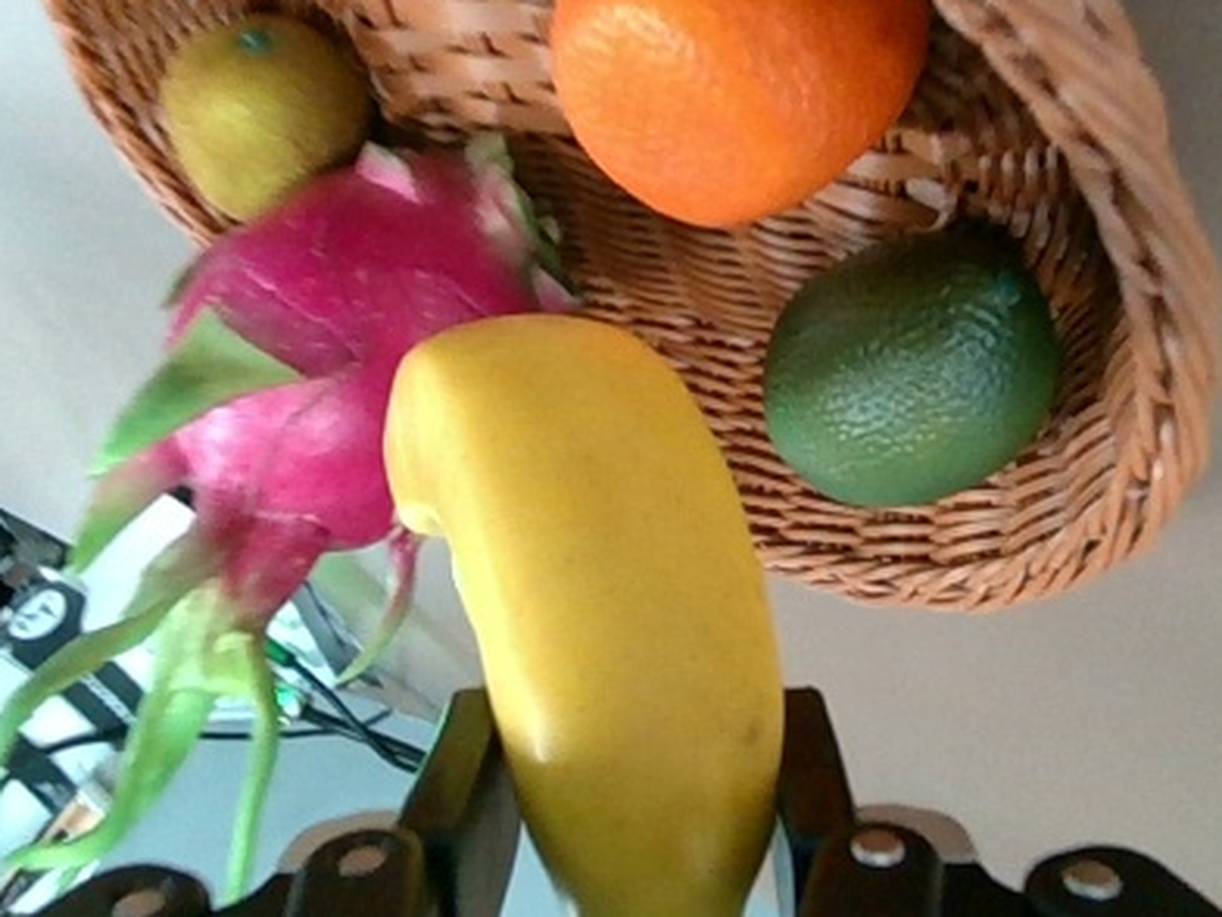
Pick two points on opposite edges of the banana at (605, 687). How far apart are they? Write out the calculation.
Actual size ≈ 3.3 cm
Opposite edges: (496, 727), (772, 627)
Size in pixels = sqrt((772 - 496)^2 + (727 - 627)^2) = 294 px
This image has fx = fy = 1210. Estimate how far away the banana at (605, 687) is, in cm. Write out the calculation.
Distance = focal length * actual size / size in pixels = 1210 * 3.3 / 294 = 13.6 cm
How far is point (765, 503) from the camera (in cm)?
36.2
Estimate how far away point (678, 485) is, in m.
0.14
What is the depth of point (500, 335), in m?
0.16
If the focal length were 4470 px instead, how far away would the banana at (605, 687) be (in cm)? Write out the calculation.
Distance = focal length * actual size / size in pixels = 4470 * 3.3 / 294 = 50.2 cm
